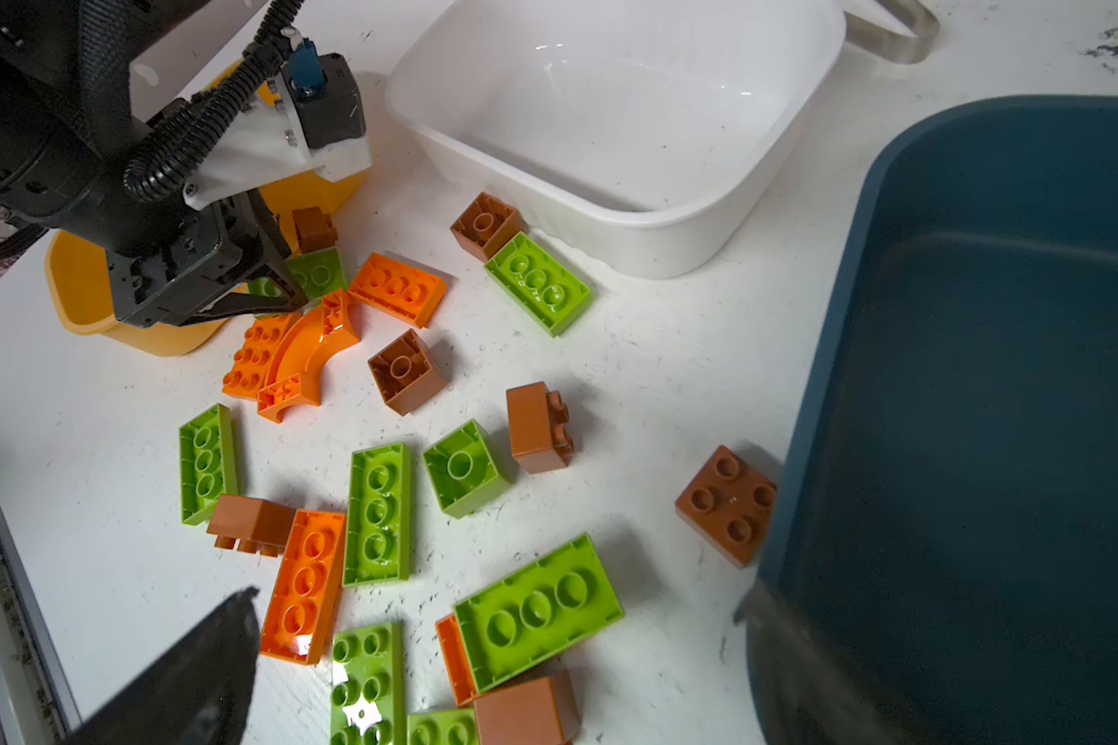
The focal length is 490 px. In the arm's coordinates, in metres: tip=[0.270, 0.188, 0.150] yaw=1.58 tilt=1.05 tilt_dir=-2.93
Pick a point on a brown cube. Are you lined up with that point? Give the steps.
Brown cube: at (728, 498)
Where the gripper would land if it went straight down: (599, 634)
Offset right in the picture ≈ 0.055 m
Offset up in the picture ≈ 0.043 m
Picture right, in the arm's axes = (cos(yaw), sin(yaw)) = (cos(1.58), sin(1.58)) = (-0.009, 1.000)
Picture up, in the arm's axes = (-sin(yaw), cos(yaw)) = (-1.000, -0.009)
Move = offset right · picture right + offset up · picture up = 0.055 · (-0.009, 1.000) + 0.043 · (-1.000, -0.009) = (-0.043, 0.055) m
New position = tip + move = (0.270, 0.188) + (-0.043, 0.055) = (0.227, 0.243) m
Length of the move = √((-0.043)² + 0.055²) = 0.070 m
Lined up (within 0.02 m)? 0.070 ≥ 0.02, so no
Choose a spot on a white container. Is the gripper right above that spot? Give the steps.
White container: at (606, 87)
Where the gripper would land if it went straight down: (599, 634)
Offset right in the picture ≈ 0.037 m
Offset up in the picture ≈ 0.316 m
Picture right, in the arm's axes = (cos(yaw), sin(yaw)) = (cos(1.58), sin(1.58)) = (-0.009, 1.000)
Picture up, in the arm's axes = (-sin(yaw), cos(yaw)) = (-1.000, -0.009)
Move = offset right · picture right + offset up · picture up = 0.037 · (-0.009, 1.000) + 0.316 · (-1.000, -0.009) = (-0.316, 0.034) m
New position = tip + move = (0.270, 0.188) + (-0.316, 0.034) = (-0.046, 0.222) m
Length of the move = √((-0.316)² + 0.034²) = 0.318 m
Lined up (within 0.02 m)? 0.318 ≥ 0.02, so no
